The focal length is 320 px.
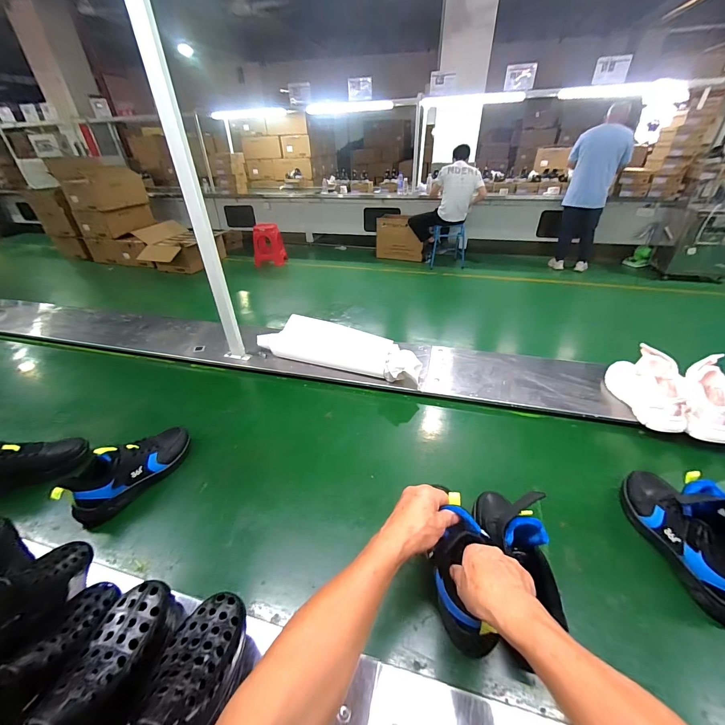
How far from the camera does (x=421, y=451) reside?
2.371 ft

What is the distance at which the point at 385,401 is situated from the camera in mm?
871

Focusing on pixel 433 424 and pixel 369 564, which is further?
pixel 433 424

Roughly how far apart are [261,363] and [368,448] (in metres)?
0.486

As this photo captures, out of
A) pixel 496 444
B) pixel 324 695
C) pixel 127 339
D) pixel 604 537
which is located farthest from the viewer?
pixel 127 339

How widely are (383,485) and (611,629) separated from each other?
0.401 m

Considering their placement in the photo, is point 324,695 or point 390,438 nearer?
point 324,695

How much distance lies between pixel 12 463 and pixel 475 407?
1031 mm

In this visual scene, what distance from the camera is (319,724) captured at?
10.09 inches

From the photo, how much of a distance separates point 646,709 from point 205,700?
38.0 cm

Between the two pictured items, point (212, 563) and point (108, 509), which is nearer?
point (212, 563)

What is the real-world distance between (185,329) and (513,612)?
119.1cm

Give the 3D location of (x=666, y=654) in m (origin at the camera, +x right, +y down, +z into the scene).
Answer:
(0.424, 0.409, 0.447)

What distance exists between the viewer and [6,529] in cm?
42.6

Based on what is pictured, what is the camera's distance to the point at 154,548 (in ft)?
1.886

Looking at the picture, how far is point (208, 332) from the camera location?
1126 millimetres

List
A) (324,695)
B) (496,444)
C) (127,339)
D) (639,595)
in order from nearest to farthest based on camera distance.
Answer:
(324,695)
(639,595)
(496,444)
(127,339)

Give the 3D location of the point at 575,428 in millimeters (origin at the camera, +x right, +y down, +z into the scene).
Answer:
(527, 162, 791)

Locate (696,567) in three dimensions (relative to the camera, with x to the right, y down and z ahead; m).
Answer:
(0.516, 0.317, 0.493)

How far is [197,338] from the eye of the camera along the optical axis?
112.9 centimetres

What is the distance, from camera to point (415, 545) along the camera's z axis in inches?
15.85

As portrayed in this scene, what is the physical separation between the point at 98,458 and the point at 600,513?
3.159 ft

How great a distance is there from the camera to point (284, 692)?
252 millimetres
